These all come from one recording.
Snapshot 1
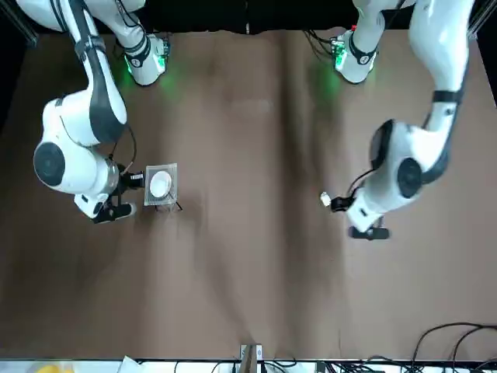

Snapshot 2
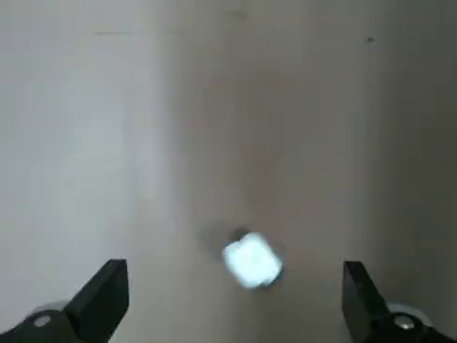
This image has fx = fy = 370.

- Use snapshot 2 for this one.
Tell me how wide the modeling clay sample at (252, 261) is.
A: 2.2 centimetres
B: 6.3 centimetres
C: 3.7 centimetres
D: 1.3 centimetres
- C: 3.7 centimetres
